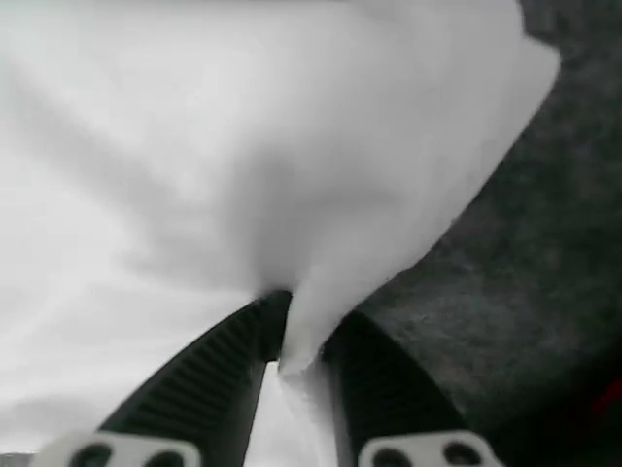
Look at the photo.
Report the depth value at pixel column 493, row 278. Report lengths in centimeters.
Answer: Maybe 11.0 centimeters.
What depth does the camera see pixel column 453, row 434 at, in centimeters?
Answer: It's roughly 7.6 centimeters from the lens.
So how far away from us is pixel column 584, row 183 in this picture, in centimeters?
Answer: Depth: 9.3 centimeters.
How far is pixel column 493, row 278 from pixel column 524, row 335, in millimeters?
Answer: Just about 24 millimeters.
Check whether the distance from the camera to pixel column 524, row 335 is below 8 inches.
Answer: yes
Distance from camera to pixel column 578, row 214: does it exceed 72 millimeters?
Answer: yes
